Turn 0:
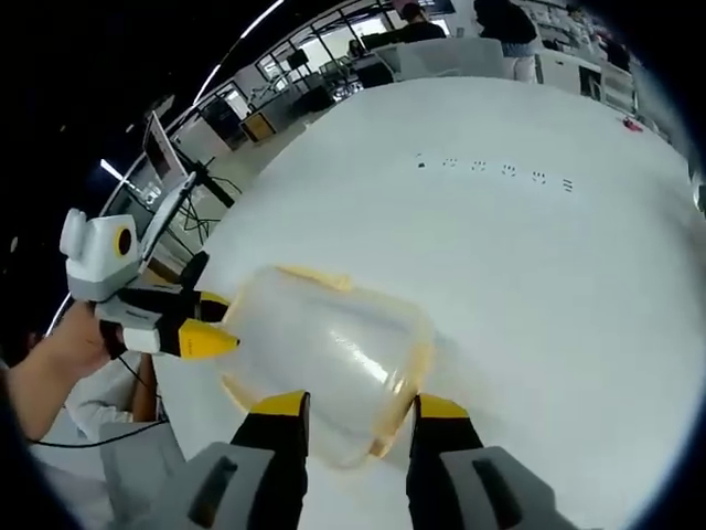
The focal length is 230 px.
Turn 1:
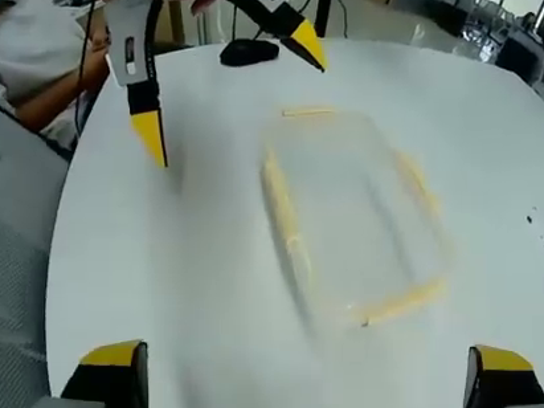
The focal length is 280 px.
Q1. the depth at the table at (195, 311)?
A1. roughly 21.1 cm

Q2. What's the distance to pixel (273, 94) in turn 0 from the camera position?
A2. roughly 347.4 cm

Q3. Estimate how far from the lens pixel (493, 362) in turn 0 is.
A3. roughly 15.1 cm

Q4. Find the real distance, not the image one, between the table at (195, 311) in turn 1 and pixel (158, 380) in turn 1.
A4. roughly 6.8 cm

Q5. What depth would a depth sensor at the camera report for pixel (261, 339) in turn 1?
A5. roughly 19.9 cm

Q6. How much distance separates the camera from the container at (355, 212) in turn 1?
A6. roughly 27.0 cm

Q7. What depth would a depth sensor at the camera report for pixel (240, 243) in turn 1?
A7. roughly 24.8 cm

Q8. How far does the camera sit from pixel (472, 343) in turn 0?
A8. roughly 16.6 cm

